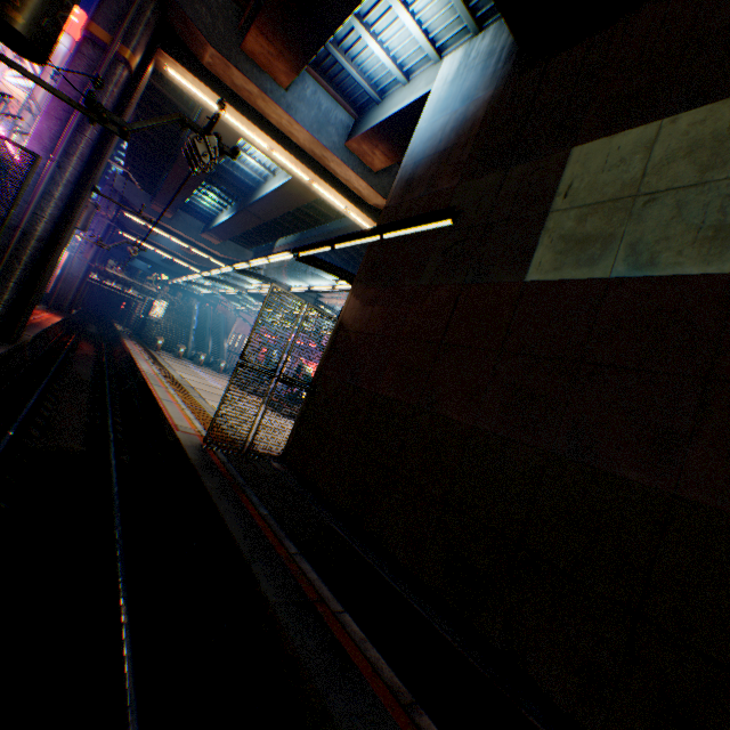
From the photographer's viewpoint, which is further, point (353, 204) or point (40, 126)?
point (353, 204)

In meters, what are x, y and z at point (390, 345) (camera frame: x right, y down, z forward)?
(0.67, -0.52, 9.54)

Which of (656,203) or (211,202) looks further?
(211,202)

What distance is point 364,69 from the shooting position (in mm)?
15164

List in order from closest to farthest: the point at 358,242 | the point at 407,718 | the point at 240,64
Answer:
the point at 407,718 < the point at 358,242 < the point at 240,64

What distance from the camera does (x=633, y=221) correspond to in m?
6.00

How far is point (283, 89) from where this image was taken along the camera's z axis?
1562 cm

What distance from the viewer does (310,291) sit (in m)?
17.9

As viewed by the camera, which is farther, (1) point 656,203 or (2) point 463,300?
(2) point 463,300

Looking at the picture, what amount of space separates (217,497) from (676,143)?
10023 millimetres

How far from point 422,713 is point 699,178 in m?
7.95

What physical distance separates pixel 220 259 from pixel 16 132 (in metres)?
37.9

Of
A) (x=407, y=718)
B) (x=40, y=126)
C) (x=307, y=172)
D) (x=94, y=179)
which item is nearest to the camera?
(x=407, y=718)

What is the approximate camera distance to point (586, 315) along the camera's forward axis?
6.02 metres

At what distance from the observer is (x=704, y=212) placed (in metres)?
5.29

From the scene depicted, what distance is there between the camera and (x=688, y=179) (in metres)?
5.61

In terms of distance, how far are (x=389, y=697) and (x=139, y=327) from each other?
50.8 metres

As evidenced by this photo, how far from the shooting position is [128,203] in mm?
40031

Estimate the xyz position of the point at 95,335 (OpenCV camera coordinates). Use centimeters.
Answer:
(-2852, -308, 3859)

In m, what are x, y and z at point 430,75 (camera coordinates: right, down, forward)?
(2.42, -10.65, 13.45)

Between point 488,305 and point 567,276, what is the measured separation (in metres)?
1.54

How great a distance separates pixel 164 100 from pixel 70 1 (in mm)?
22700

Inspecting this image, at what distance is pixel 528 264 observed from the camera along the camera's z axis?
23.7 ft
